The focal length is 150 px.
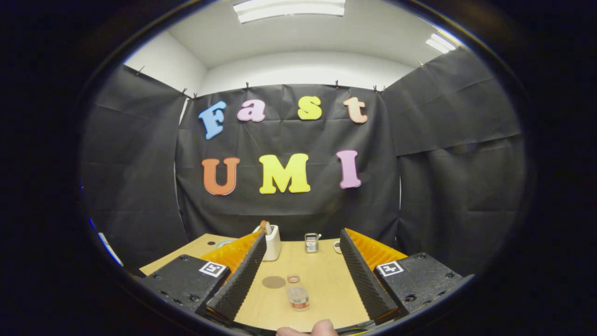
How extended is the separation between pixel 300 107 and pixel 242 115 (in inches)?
18.49

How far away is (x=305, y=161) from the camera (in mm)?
1027

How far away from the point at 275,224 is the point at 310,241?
0.311 m

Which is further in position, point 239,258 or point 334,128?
point 334,128

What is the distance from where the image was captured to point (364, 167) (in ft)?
3.369

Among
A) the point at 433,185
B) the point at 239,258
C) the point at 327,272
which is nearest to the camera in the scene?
the point at 239,258

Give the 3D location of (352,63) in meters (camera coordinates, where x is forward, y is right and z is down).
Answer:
(1.352, 0.616, -1.574)

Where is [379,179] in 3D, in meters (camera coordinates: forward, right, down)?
(1.013, 0.552, 0.046)

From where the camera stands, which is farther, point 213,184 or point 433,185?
point 213,184

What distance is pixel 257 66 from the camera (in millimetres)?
1389

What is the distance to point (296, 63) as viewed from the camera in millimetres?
1361

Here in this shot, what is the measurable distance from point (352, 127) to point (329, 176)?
475mm

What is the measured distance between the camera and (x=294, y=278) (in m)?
0.479

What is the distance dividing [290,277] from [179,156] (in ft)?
4.284

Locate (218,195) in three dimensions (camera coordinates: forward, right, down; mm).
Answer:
(985, -616, 179)

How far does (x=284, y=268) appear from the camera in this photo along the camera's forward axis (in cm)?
55.0

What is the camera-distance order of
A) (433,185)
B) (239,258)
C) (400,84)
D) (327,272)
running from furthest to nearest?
(400,84) → (433,185) → (327,272) → (239,258)

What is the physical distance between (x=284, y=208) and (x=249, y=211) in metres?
0.251

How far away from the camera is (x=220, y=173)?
39.88 inches

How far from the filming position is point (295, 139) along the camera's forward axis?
3.491 feet

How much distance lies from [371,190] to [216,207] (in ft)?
3.717

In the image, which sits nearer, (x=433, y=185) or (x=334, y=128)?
(x=433, y=185)

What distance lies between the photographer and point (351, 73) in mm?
1304
